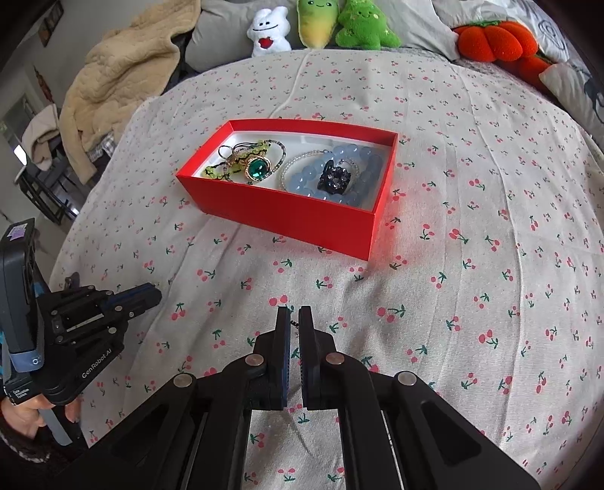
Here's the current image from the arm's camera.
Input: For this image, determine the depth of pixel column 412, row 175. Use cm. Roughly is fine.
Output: 19 cm.
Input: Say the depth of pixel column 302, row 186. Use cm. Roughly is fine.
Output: 17 cm.
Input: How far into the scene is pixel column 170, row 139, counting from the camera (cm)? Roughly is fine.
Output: 35 cm.
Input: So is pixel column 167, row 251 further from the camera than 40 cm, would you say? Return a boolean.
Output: False
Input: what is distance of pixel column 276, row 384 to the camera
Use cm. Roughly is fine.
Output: 7 cm.
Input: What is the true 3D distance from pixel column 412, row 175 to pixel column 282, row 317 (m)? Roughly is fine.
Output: 0.18 m.
